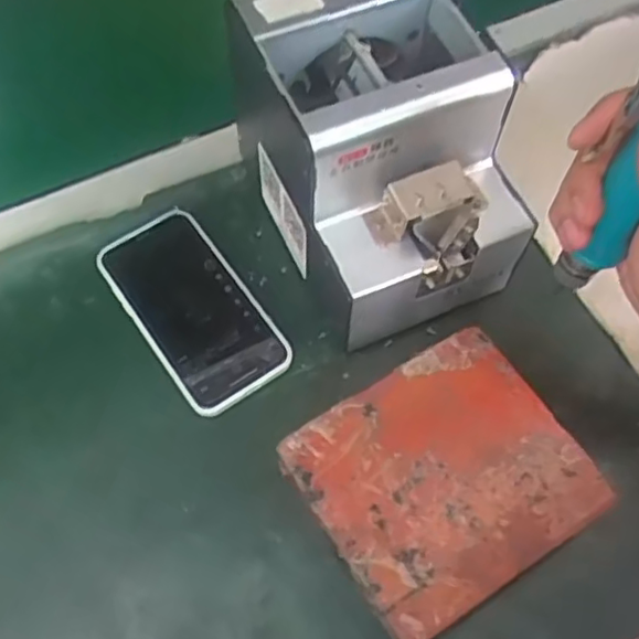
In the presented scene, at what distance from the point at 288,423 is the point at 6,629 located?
196 millimetres

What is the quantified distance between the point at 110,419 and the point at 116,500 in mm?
52

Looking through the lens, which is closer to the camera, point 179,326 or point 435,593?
point 435,593

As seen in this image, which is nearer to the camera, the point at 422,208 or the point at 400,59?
the point at 422,208

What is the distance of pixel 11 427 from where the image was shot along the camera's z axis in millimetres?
441

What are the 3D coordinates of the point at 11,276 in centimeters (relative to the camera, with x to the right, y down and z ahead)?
(-21.3, -3.0, 49.0)

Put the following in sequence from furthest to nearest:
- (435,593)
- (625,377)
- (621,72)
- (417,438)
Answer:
(621,72)
(625,377)
(417,438)
(435,593)

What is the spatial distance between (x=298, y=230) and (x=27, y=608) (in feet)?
0.893

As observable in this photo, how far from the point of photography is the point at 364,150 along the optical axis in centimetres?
38.5

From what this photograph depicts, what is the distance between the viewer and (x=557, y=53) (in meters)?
0.597

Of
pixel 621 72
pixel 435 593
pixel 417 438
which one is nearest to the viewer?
pixel 435 593

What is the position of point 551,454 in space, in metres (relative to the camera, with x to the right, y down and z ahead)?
(0.131, 0.076, 0.399)

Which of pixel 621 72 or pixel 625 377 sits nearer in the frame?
pixel 625 377

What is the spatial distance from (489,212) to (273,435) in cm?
19.0

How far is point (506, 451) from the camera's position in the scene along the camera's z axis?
0.399 m

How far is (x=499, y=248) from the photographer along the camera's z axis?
0.429 meters

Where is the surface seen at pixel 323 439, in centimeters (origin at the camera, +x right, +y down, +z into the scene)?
(0.2, 6.8, 39.9)

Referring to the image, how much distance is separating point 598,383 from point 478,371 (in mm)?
98

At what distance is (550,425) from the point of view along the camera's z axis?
40.6 centimetres

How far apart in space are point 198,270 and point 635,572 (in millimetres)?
334

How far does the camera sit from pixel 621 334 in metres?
0.475

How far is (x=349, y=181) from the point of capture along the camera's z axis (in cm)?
40.3

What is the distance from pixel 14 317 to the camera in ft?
1.570
